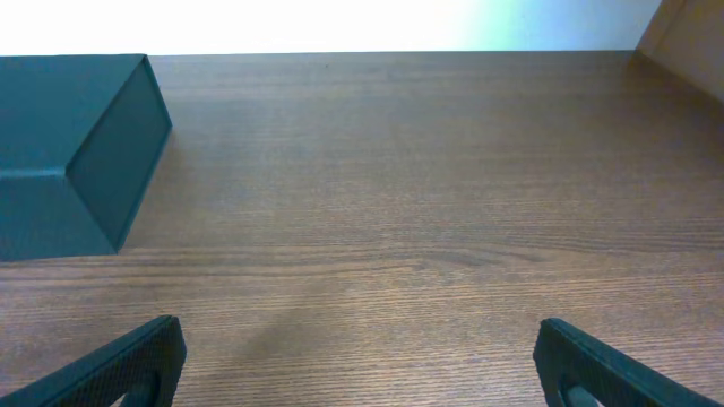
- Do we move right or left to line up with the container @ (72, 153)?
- I'm going with left.
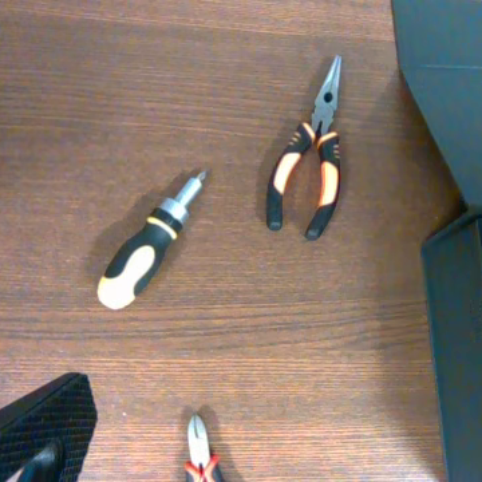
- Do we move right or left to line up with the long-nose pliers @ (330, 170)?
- I'm going with right.
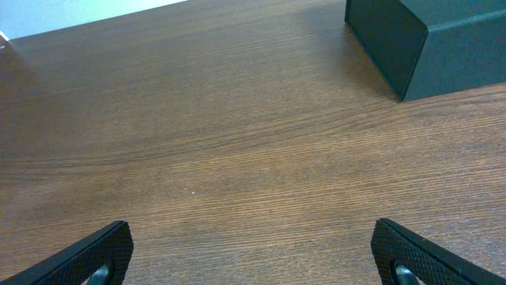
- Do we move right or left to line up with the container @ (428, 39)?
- I'm going with right.
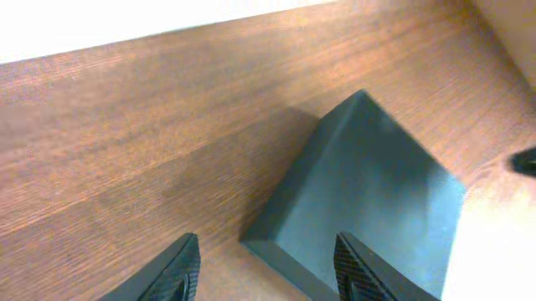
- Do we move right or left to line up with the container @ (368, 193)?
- I'm going with right.
